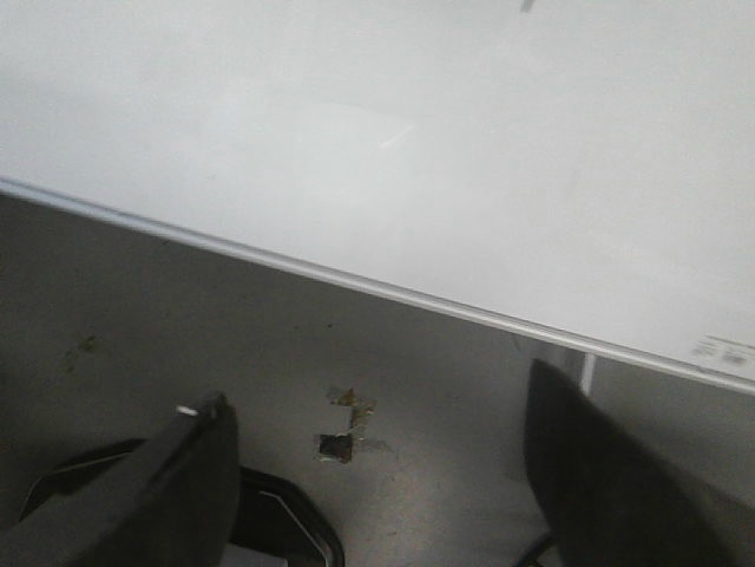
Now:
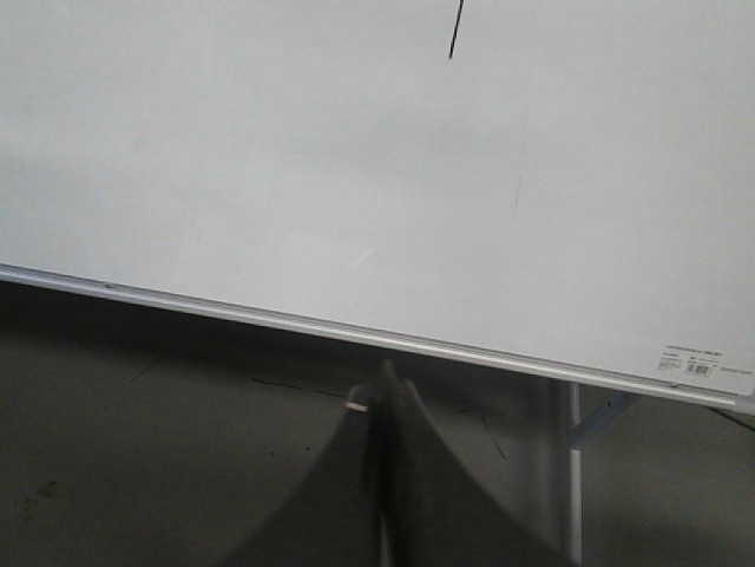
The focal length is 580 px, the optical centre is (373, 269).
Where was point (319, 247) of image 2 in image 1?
[338, 203]
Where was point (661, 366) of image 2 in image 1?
[694, 352]
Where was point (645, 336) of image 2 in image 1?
[685, 324]
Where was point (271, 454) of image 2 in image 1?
[295, 327]
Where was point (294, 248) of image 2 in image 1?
[311, 201]
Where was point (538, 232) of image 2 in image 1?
[585, 213]
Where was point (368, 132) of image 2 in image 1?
[400, 89]
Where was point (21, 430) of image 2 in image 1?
[58, 287]
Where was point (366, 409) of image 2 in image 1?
on the gripper
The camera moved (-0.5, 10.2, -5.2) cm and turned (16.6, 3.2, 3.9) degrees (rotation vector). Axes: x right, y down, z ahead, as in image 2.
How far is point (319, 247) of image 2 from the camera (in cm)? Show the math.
Match in image 1: (338, 203)
Lens distortion: small
Corrected for the turn = (338, 203) rotated by (-16.6, -3.2, -3.9) degrees = (306, 376)
Disparity in y = 376 - 247 = 129 px
Pixels from centre = 376 - 269 = 107 px
Depth = (focal length × move down - pixels from centre × move ahead) / disparity = (580 × 10.2 - 107 × (-5.2)) / 129 = (5916 - (-556.4)) / 129 = 6472.4 / 129 = 50.2 cm
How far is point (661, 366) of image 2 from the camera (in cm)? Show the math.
Match in image 1: (694, 352)
Lens distortion: small
Corrected for the turn = (694, 352) rotated by (-16.6, -3.2, -3.9) degrees = (688, 507)
Disparity in y = 507 - 366 = 141 px
Pixels from centre = 507 - 269 = 238 px
Depth = (focal length × move down - pixels from centre × move ahead) / disparity = (580 × 10.2 - 238 × (-5.2)) / 141 = (5916 - (-1237.6)) / 141 = 7153.6 / 141 = 50.7 cm
